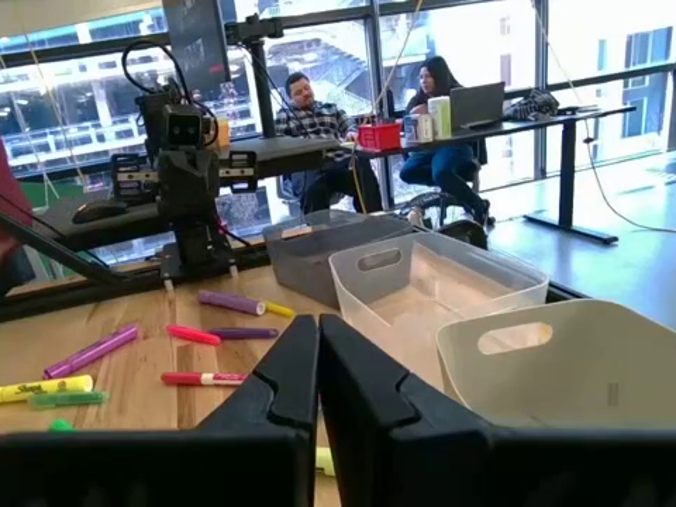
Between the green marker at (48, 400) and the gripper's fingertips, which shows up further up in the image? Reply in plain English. The gripper's fingertips are further up in the image.
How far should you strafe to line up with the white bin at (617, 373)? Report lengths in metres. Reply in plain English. To line the gripper up with the white bin at (617, 373), it needs to move 0.234 m to the right.
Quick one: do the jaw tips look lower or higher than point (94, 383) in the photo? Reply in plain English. In the photo, the jaw tips appear higher than point (94, 383).
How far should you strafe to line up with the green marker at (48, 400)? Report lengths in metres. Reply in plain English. To line the gripper up with the green marker at (48, 400), it needs to move 0.242 m to the left.
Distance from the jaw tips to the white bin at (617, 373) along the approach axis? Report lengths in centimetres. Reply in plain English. Projected onto the approach axis, the distance from the fingertips to the white bin at (617, 373) comes to 18.0 cm.
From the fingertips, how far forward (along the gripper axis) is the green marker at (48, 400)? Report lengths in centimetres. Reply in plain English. The along-axis distance from the fingertips to the green marker at (48, 400) works out to 28.5 cm.
